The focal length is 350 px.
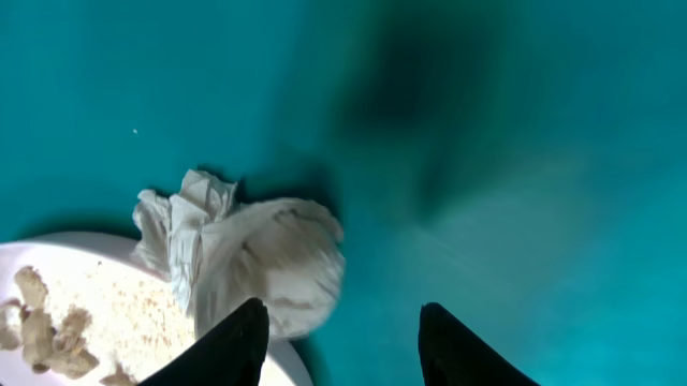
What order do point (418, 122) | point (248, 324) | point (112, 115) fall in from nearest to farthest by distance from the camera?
point (248, 324), point (418, 122), point (112, 115)

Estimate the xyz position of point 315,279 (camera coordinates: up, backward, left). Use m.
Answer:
(-0.028, -0.113, 0.009)

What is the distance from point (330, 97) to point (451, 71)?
0.03 metres

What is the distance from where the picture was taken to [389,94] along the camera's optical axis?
9.8cm

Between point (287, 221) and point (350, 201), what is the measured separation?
22 millimetres

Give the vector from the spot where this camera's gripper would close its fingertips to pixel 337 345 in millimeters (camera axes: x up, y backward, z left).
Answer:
(-33, -58, 2)

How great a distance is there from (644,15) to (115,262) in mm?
177

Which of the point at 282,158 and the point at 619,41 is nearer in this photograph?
the point at 619,41

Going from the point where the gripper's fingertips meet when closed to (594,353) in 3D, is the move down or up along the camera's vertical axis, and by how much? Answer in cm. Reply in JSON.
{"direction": "down", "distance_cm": 2.4}

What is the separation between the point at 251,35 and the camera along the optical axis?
9.8 centimetres

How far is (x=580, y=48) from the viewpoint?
8.3 cm

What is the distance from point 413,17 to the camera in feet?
0.29

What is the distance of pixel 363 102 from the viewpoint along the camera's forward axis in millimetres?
101

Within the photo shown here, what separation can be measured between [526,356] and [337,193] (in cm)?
9.7

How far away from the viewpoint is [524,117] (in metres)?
0.09

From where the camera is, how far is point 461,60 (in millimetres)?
90

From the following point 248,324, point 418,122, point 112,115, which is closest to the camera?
point 248,324

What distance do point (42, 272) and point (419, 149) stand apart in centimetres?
18.1

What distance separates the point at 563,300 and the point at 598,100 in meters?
0.07

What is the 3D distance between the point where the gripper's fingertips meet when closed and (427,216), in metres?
0.04

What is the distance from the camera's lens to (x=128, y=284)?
149mm

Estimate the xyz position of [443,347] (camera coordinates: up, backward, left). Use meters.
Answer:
(-0.033, -0.074, -0.021)

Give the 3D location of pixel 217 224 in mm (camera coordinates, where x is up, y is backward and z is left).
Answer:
(-10, -115, 42)

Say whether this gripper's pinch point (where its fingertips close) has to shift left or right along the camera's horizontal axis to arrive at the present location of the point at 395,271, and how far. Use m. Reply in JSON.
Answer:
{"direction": "right", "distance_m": 0.020}

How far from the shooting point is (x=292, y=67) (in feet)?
0.33

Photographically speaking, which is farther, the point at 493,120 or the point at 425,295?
the point at 425,295
